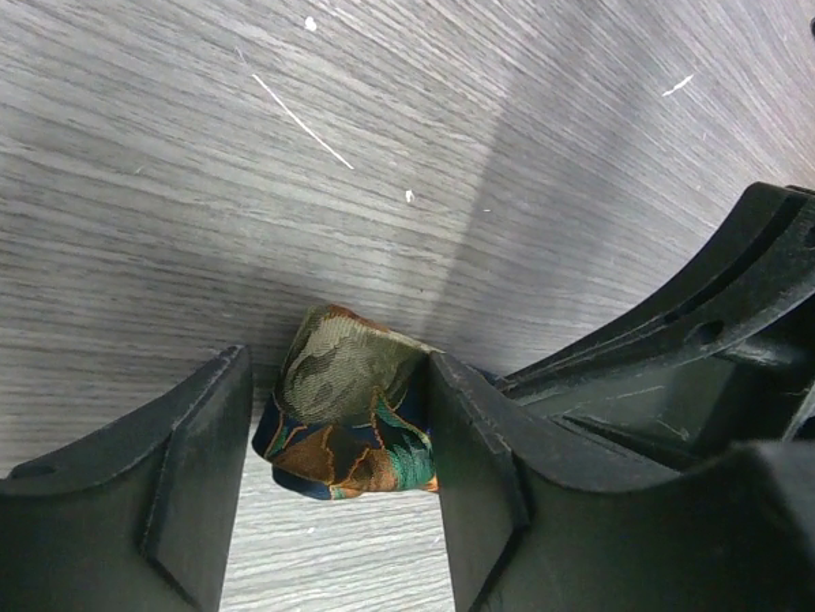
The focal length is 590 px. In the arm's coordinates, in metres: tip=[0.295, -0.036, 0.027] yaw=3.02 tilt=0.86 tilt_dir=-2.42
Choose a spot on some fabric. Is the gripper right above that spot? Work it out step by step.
Fabric: pixel (344, 435)
Where the gripper would land: (336, 359)
Error right in the picture ≈ -0.012 m
Error up in the picture ≈ -0.009 m
Picture right, in the arm's axes = (cos(yaw), sin(yaw)) = (cos(3.02), sin(3.02)) = (-0.993, 0.121)
Picture up, in the arm's axes = (-sin(yaw), cos(yaw)) = (-0.121, -0.993)
Move = error right · picture right + error up · picture up = -0.012 · (-0.993, 0.121) + (-0.009) · (-0.121, -0.993) = (0.013, 0.007) m
Target = tip + move = (0.295, -0.036) + (0.013, 0.007) = (0.308, -0.029) m
Distance to move = √(0.013² + 0.007²) = 0.015 m
Lined up (within 0.02 m)? 0.015 < 0.02, so yes
